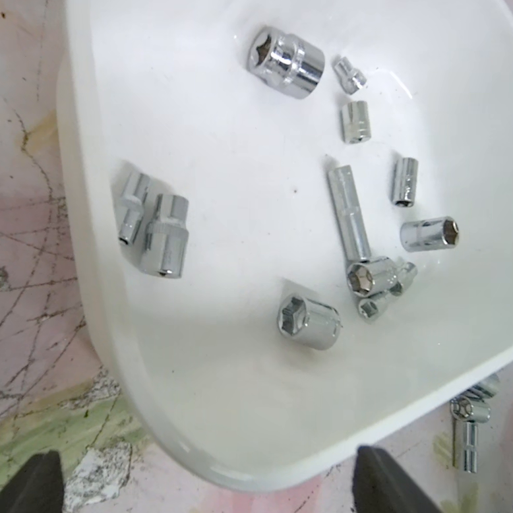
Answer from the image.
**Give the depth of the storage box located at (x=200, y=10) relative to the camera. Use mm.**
~187mm.

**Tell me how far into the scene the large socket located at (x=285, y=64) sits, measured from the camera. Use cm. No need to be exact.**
~21cm.

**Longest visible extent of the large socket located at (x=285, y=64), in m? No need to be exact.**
~0.04m.

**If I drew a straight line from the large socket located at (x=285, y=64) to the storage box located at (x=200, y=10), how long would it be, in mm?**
~45mm.

